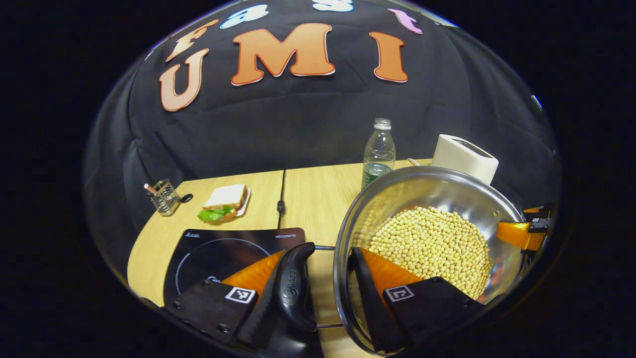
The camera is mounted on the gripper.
The cooktop at (218, 253) — depth?
20.4 centimeters.
Say which is nearer to the lens: the desk at (308, 199) or the spot at (218, 150).
That would be the desk at (308, 199).
So how much further back is the spot at (211, 105) than the spot at (400, 281), then?
It's 33.8 centimeters farther away.
Please tell me whether the spot at (323, 81) or the spot at (381, 207) is farther from the camera.
The spot at (323, 81).
